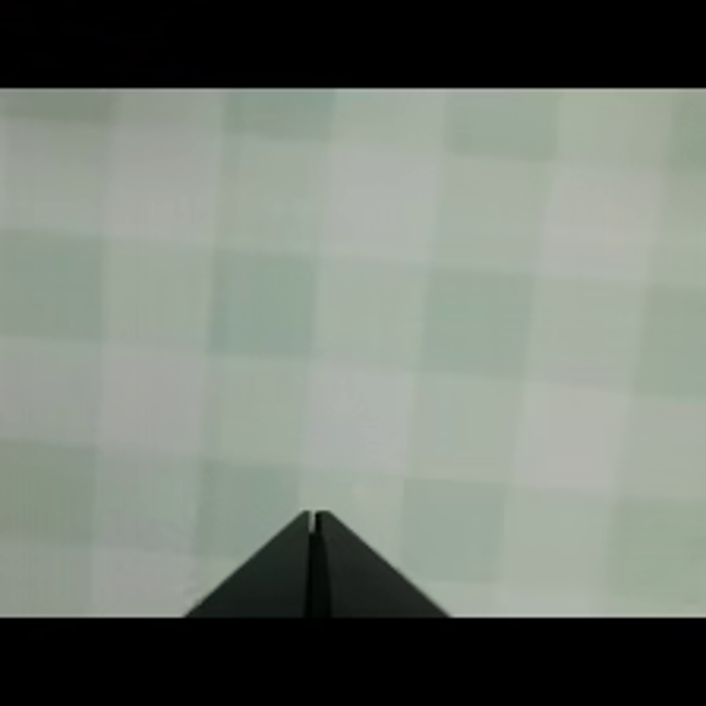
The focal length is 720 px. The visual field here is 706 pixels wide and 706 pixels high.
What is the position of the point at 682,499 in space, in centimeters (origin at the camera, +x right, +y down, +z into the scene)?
(14.6, 4.2, 28.1)

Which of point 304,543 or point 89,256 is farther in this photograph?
point 89,256

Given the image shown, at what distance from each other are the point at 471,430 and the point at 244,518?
0.315ft

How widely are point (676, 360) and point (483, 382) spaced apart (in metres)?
0.072

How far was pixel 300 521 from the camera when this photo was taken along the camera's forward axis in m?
0.185

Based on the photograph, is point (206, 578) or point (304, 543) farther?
point (206, 578)

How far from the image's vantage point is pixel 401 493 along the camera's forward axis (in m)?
0.284

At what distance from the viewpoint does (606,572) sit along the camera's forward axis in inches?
11.23

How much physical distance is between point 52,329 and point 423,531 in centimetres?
16.6

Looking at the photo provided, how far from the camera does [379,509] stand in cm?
28.5

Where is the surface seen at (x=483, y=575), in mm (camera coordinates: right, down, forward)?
(70, 73, 287)

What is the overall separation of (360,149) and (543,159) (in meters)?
0.067

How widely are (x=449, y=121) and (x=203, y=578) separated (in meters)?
0.200

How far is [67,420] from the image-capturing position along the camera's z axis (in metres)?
0.286

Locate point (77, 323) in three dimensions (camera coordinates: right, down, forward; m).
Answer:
(-0.089, -0.027, 0.281)

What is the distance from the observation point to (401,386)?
0.279 meters

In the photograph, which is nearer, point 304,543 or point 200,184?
point 304,543

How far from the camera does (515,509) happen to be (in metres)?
0.283

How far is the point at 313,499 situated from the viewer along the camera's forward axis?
0.937 ft

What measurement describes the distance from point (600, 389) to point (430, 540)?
8.8cm

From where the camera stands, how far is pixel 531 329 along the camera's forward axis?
27.6 centimetres
